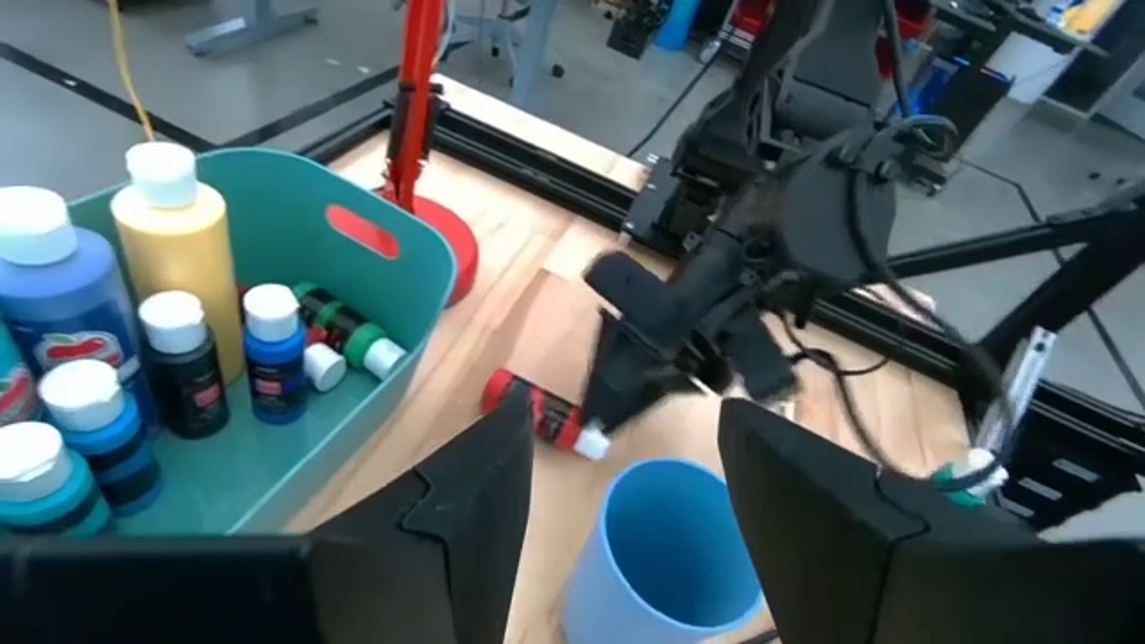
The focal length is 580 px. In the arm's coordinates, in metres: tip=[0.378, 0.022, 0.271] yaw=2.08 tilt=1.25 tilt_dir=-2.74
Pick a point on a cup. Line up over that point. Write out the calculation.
Cup: at (662, 589)
Spot straight below the gripper: below the picture
Error right in the picture ≈ 0.118 m
Error up in the picture ≈ 0.096 m
Picture right, in the arm's axes = (cos(yaw), sin(yaw)) = (cos(2.08), sin(2.08)) = (-0.487, 0.873)
Picture up, in the arm's axes = (-sin(yaw), cos(yaw)) = (-0.873, -0.487)
Move = error right · picture right + error up · picture up = 0.118 · (-0.487, 0.873) + 0.096 · (-0.873, -0.487) = (-0.141, 0.056) m
Goal = tip + move = (0.378, 0.022) + (-0.141, 0.056) = (0.237, 0.078) m
Distance to move = √((-0.141)² + 0.056²) = 0.152 m
Already lined up (within 0.02 m)? 0.152 ≥ 0.02, so no
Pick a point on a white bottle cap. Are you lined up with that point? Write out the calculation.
White bottle cap: at (81, 392)
Spot straight below the gripper: below the picture
Error right in the picture ≈ -0.192 m
Error up in the picture ≈ 0.107 m
Picture right, in the arm's axes = (cos(yaw), sin(yaw)) = (cos(2.08), sin(2.08)) = (-0.487, 0.873)
Picture up, in the arm's axes = (-sin(yaw), cos(yaw)) = (-0.873, -0.487)
Move = error right · picture right + error up · picture up = -0.192 · (-0.487, 0.873) + 0.107 · (-0.873, -0.487) = (0.000, -0.220) m
Goal = tip + move = (0.378, 0.022) + (0.000, -0.220) = (0.378, -0.198) m
Distance to move = √(0.000² + (-0.220)²) = 0.220 m
Lined up (within 0.02 m)? 0.220 ≥ 0.02, so no
